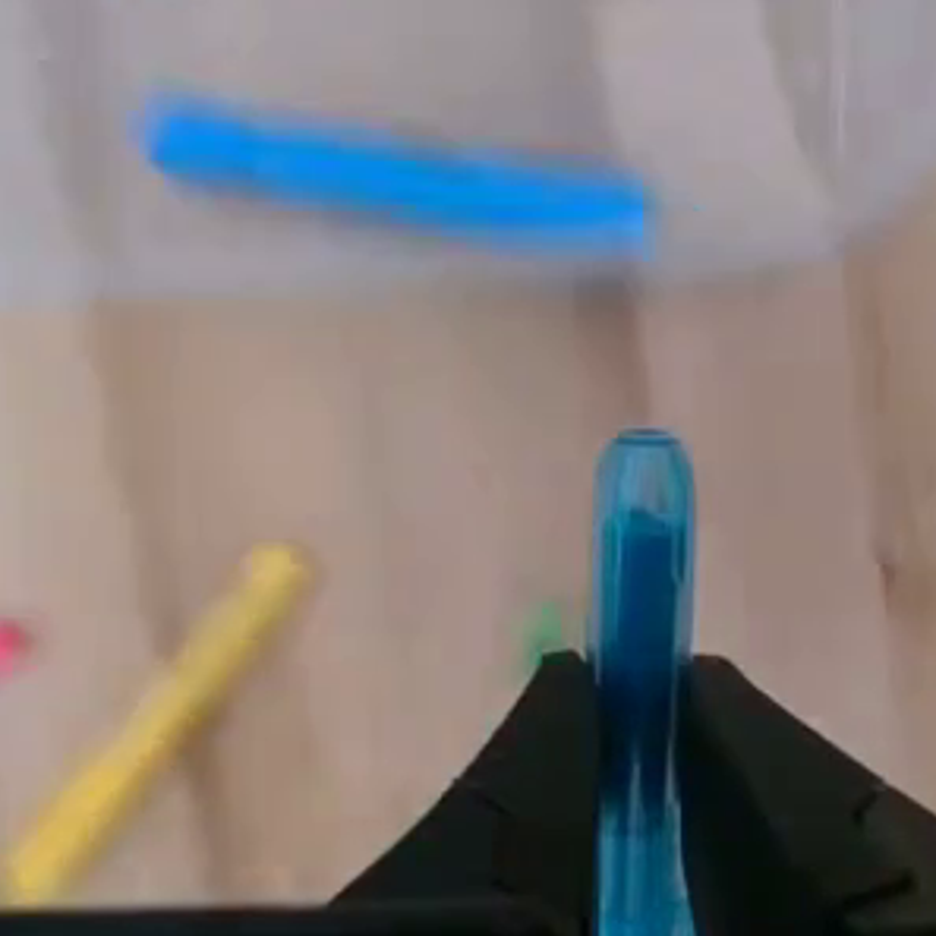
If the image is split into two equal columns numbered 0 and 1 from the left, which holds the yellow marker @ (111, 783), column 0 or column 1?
Column 0.
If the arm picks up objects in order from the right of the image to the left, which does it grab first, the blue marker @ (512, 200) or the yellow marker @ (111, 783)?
The blue marker.
